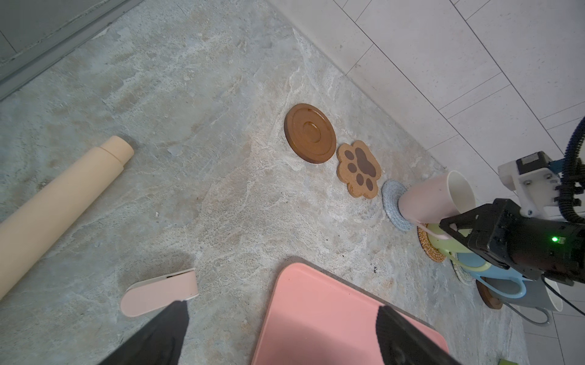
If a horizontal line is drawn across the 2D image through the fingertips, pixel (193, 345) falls below it.
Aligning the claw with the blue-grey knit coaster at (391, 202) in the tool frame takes 23 centimetres right and 13 centimetres down.
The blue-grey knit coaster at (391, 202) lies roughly 41 centimetres from the fingertips.
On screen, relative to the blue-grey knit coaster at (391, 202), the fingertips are lower.
